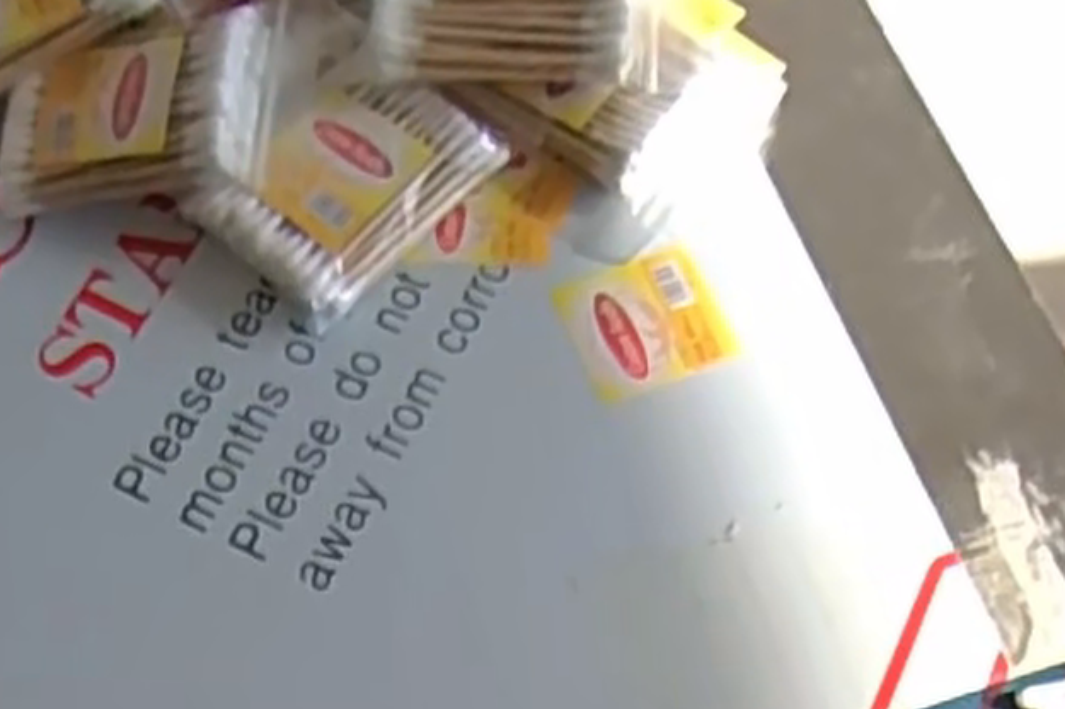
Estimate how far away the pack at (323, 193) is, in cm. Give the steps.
Edges: (252, 268), (441, 94)
True span ~ 7.4 cm
Apparent span = sqrt((441 - 252)**2 + (268 - 94)**2) = 257 px
Focal length ~ 1360 px
Distance from the camera = focal length * true span / apparent span = 1360 * 7.4 / 257 = 39.2 cm
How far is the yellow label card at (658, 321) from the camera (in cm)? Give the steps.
Edges: (576, 349), (717, 295)
True span ~ 4.3 cm
Apparent span = sqrt((717 - 576)**2 + (349 - 295)**2) = 151 px
Distance from the camera = focal length * true span / apparent span = 1360 * 4.3 / 151 = 38.7 cm
